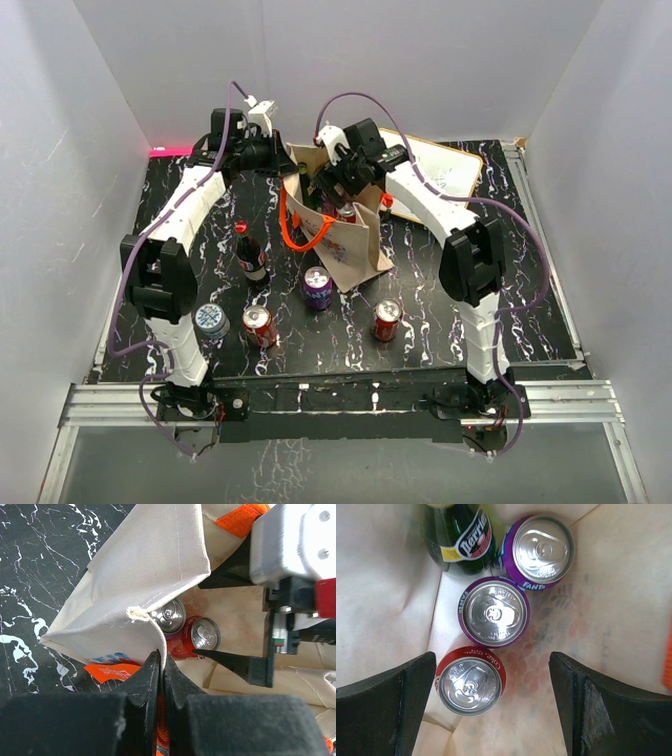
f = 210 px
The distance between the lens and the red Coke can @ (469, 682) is one hundred seventy-eight millimetres.
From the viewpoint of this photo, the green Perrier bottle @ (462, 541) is one hundred fifty-one millimetres away.
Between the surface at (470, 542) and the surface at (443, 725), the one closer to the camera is the surface at (470, 542).
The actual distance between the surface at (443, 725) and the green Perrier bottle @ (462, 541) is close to two hundred forty-nine millimetres.
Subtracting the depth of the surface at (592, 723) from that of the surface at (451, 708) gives ninety-seven millimetres.
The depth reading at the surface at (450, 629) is two hundred eighty millimetres.
